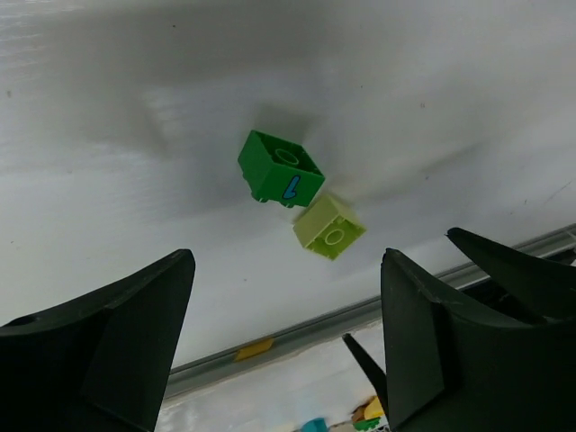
> Please tell me the depth of pixel [363, 204] as seen from the camera.
Around 245 millimetres
> Please tell me the depth of pixel [118, 30] as seen from the camera.
Around 128 millimetres
> Please tell me the depth of pixel [246, 369] as seen from the camera.
Around 339 millimetres
> Please tell me the depth of pixel [502, 216] as seen from the camera.
Around 331 millimetres
> Please tell me the depth of pixel [165, 227] as seen from the camera.
Around 196 millimetres
> Please tell me the depth of pixel [17, 58] as seen from the camera.
Around 124 millimetres
